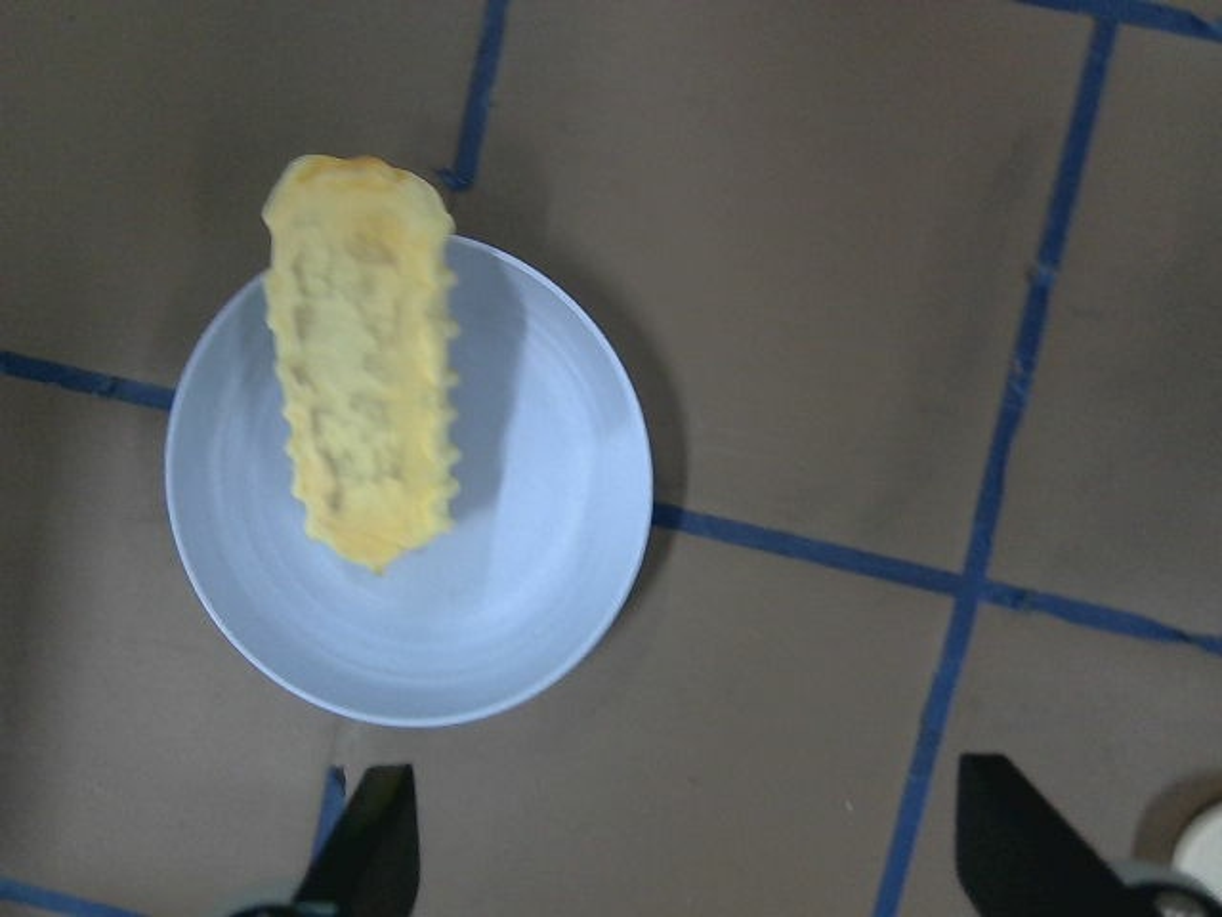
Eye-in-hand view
[INFO] object length the bread near <363, 392>: 15 cm
[INFO] width of the bread near <363, 392>: 6 cm
[INFO] est. distance the bread near <363, 392> to the plate near <527, 595>: 11 cm
